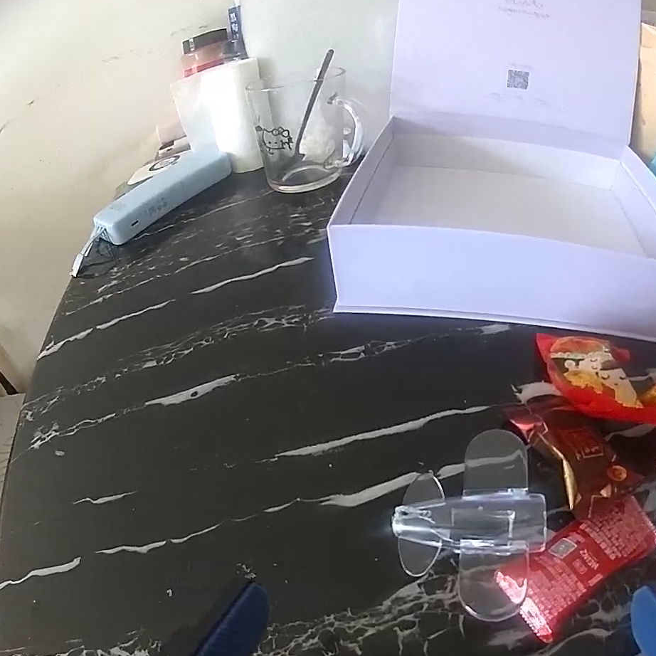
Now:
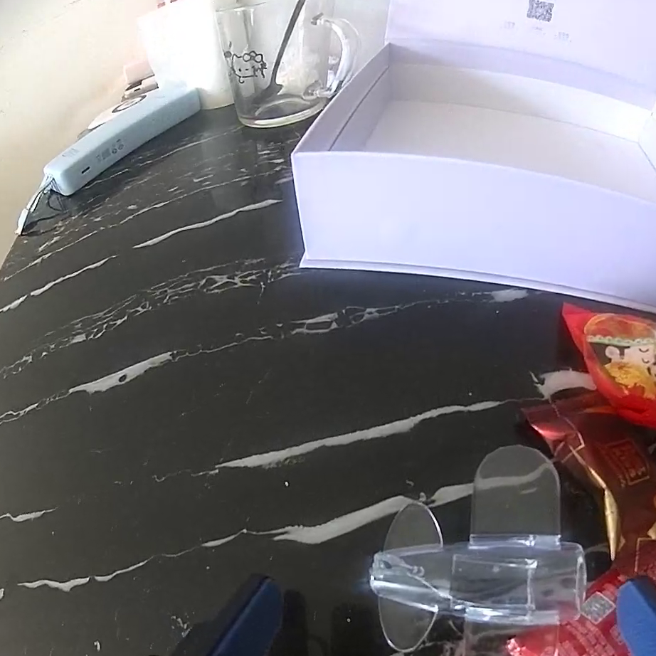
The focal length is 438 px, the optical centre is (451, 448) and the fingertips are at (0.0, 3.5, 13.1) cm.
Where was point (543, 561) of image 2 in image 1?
[519, 511]
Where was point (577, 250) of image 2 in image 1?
[546, 291]
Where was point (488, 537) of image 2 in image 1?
[476, 490]
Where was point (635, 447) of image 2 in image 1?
[591, 432]
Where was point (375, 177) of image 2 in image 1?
[391, 243]
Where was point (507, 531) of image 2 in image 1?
[490, 487]
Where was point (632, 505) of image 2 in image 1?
[587, 474]
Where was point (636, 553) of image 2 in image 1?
[590, 505]
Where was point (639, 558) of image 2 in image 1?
[592, 509]
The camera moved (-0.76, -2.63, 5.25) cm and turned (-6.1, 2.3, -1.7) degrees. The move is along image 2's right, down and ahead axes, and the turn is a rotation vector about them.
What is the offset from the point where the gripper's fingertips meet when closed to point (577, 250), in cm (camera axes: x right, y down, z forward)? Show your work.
Same point in image 1: (546, 291)
Lens distortion: too large to triangulate
Estimated depth ≈ 16.5 cm
Right of the camera ≈ 5.3 cm
Down from the camera ≈ -8.3 cm
Offset = (right, down, depth) - fingertips = (5.3, -8.3, 16.5) - (0.0, 3.5, 13.1) = (5.3, -11.8, 3.4) cm
Between the fingers? no
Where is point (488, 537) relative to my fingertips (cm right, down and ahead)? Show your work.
Same point in image 1: (476, 490)
Lens distortion: small
Corrected for the turn = (476, 490) rotated by (6.1, -2.3, 1.7) degrees = (458, 444)
Shift in y = 444 - 537 = -93 px
Pixels from centre = 444 - 448 = -4 px
Depth = (focal length × move down - pixels from centre × move ahead) / shift = (438 × (-2.63) - (-4) × 5.25) / (-93) = (-1151.94 - (-21)) / (-93) = -1130.94 / (-93) = 12.2 cm
Right of the camera = (x - centre x) × depth / focal length = (488 - 451) × 12.2 / 438 = 1.0 cm
Down from the camera = (y - centre y) × depth / focal length = (537 - 448) × 12.2 / 438 = 2.5 cm
Offset = (right, down, depth) - fingertips = (1.0, 2.5, 12.2) - (0.0, 3.5, 13.1) = (1.0, -1.0, -0.9) cm
Between the fingers? maybe
